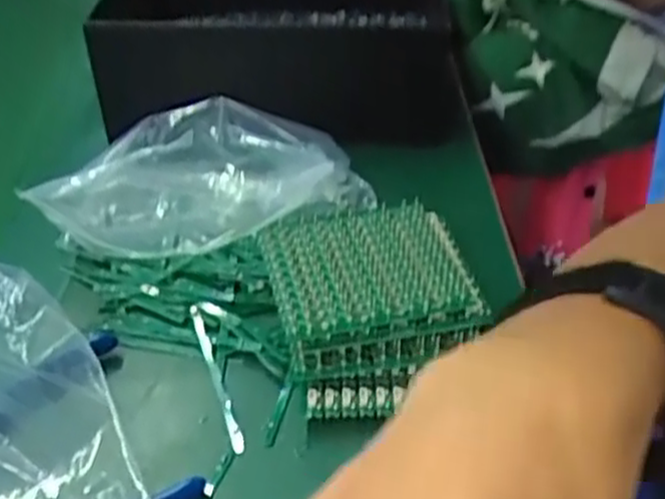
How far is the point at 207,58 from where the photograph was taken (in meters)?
0.676

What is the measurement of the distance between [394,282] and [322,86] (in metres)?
0.311

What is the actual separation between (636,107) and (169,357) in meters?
0.956

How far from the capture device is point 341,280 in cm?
36.8

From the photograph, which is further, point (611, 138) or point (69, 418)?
point (611, 138)

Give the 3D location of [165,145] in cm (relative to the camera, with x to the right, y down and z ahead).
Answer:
(-9.3, -5.8, 43.5)

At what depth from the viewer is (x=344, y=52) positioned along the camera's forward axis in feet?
1.919

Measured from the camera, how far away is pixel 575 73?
41.97 inches

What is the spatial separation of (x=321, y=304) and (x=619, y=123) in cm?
89.9

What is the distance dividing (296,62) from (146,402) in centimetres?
34.9

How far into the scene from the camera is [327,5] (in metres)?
0.850

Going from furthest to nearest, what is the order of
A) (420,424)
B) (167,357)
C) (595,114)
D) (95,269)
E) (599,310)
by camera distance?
(595,114) > (95,269) > (167,357) > (599,310) > (420,424)

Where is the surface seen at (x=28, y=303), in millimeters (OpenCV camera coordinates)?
(-134, 24, 347)

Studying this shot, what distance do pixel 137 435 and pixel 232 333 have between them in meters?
0.067

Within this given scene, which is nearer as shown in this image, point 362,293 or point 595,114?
point 362,293

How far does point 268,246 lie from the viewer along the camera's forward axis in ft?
1.274

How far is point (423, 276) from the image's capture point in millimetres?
364

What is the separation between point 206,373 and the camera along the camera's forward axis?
372 mm

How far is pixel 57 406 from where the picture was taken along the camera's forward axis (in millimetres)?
327

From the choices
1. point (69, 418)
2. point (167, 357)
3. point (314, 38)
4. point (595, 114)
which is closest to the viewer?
point (69, 418)

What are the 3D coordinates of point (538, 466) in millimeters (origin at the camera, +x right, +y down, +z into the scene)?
(42, 45, 158)

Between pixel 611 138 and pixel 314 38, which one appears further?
pixel 611 138

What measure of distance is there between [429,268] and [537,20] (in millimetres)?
863
